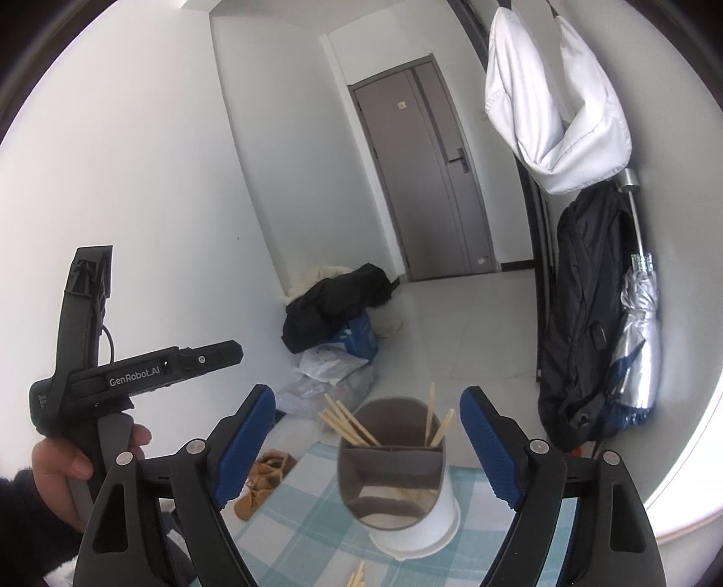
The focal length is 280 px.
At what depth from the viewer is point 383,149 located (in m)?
2.16

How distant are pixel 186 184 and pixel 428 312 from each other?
162.5cm

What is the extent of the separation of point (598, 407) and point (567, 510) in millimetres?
167

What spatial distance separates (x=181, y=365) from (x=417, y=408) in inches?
8.12

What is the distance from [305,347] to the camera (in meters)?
1.21

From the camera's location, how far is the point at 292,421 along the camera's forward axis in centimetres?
119.4

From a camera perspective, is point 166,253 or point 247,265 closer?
point 166,253

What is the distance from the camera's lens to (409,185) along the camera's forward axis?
2233mm

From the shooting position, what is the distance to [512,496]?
0.06m

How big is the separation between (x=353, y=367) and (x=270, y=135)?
1.36 m

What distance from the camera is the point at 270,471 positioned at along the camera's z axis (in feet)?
2.66

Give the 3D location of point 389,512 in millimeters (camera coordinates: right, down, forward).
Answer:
(18, 187, 214)

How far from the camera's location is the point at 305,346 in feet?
3.97

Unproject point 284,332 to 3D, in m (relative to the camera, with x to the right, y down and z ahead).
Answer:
(-0.387, 0.084, 1.220)

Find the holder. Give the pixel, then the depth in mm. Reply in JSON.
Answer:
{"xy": [397, 478], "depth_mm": 251}

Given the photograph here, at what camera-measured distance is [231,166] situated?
1064mm

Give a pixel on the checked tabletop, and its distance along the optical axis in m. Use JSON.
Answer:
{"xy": [307, 505], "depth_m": 0.338}

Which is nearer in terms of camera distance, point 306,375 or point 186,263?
point 186,263

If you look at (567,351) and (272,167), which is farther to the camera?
(272,167)
